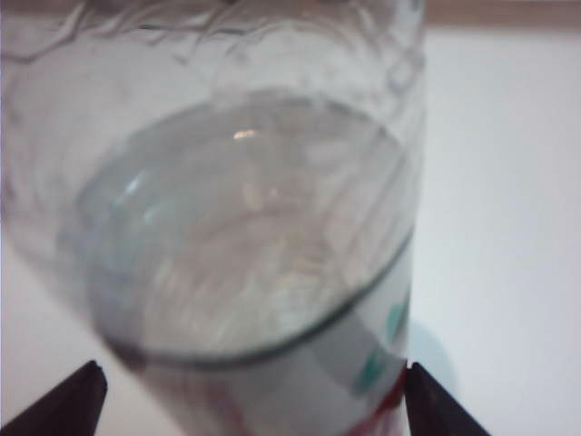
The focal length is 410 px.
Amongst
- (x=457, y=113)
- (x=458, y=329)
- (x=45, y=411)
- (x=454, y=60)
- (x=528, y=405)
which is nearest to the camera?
(x=45, y=411)

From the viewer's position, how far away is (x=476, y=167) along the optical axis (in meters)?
0.26

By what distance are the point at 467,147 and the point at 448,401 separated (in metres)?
0.23

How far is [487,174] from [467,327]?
0.356 ft

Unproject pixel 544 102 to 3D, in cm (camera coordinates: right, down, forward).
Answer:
(17.8, -8.2, 29.7)

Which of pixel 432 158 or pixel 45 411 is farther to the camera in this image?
pixel 432 158

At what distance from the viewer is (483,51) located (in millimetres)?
364

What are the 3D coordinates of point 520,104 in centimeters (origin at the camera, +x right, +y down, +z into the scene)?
(16.2, -8.1, 29.9)

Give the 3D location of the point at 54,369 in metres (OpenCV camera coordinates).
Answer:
(-0.120, 0.076, 0.207)

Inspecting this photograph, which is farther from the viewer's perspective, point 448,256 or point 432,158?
point 432,158

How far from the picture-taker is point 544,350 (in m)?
0.17

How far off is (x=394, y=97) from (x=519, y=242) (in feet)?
0.57

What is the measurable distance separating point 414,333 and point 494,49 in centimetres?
29.1

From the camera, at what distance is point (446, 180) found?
10.11 inches

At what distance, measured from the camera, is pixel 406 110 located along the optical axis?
32.8 centimetres

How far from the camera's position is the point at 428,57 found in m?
0.37

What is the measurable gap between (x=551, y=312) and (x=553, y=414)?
0.05 metres

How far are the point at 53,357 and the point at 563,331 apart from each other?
9.57 inches

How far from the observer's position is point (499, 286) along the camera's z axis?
19.9 centimetres

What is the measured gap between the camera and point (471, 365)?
0.575 feet

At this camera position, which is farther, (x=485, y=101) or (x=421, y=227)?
(x=485, y=101)

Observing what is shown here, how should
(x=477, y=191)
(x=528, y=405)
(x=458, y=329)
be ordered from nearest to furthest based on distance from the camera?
(x=528, y=405) → (x=458, y=329) → (x=477, y=191)

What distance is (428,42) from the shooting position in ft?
1.29
